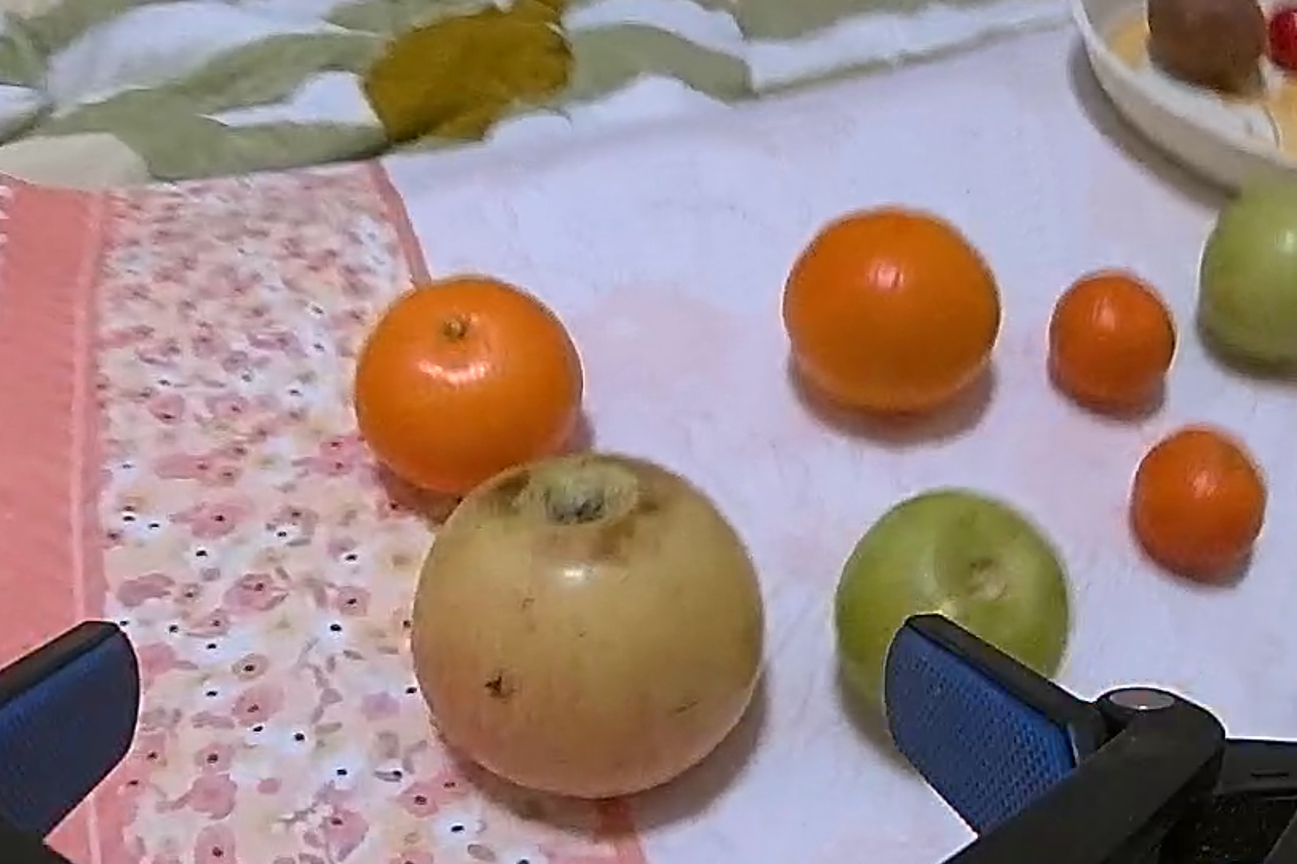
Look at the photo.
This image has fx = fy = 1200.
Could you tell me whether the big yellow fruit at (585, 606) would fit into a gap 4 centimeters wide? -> no
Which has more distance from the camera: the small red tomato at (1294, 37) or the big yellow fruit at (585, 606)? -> For the big yellow fruit at (585, 606) versus the small red tomato at (1294, 37), the deeper object is the small red tomato.
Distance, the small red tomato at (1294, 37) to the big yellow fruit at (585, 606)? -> A string stretched from the small red tomato at (1294, 37) to the big yellow fruit at (585, 606) would measure 16.7 inches.
